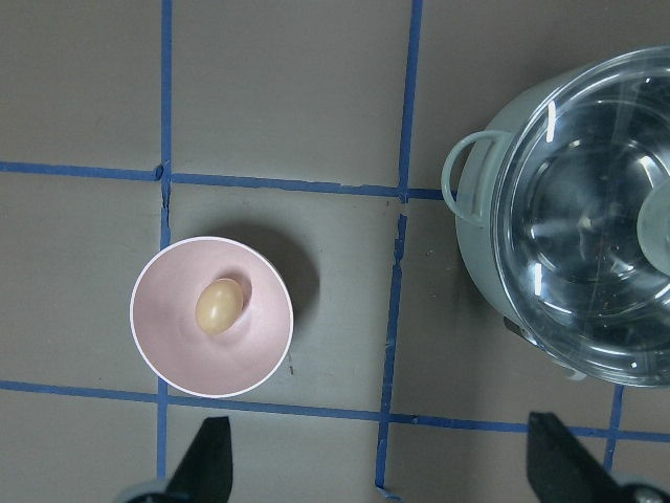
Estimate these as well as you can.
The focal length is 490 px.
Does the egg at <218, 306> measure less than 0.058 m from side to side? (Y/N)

Y.

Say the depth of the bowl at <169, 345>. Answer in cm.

47.2 cm.

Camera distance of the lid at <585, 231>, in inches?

17.6 in.

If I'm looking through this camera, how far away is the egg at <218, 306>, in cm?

47.6 cm.

